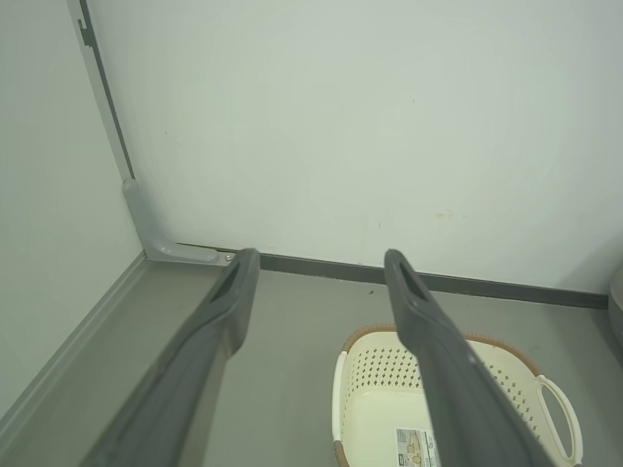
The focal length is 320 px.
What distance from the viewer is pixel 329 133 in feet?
1.93

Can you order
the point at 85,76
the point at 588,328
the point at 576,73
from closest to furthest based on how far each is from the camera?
1. the point at 576,73
2. the point at 85,76
3. the point at 588,328

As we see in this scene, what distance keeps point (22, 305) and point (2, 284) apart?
0.160ft

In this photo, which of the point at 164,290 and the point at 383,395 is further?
the point at 164,290

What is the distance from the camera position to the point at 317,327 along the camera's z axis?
0.66 m

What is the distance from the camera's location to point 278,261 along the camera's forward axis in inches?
30.97

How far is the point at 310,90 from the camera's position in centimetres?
55.2

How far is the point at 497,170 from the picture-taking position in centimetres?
56.8

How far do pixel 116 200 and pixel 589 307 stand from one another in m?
1.09

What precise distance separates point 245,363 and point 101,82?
0.58 metres

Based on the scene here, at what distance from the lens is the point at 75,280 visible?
559 mm

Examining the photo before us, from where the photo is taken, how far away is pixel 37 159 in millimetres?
466

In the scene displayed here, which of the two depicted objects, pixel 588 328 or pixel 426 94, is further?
pixel 588 328

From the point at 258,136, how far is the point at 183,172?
19.6 centimetres

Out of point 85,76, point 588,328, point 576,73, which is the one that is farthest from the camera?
point 588,328

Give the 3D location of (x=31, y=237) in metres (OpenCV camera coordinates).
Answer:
(-0.420, 0.005, 0.467)

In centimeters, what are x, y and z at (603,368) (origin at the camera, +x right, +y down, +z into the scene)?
(59.0, 27.1, 57.6)

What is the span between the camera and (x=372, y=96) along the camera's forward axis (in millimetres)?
540

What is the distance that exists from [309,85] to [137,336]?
1.940ft

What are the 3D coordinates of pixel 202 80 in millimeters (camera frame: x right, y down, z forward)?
(-193, -273, 574)

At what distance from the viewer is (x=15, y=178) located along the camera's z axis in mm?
435

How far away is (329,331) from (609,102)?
629 mm
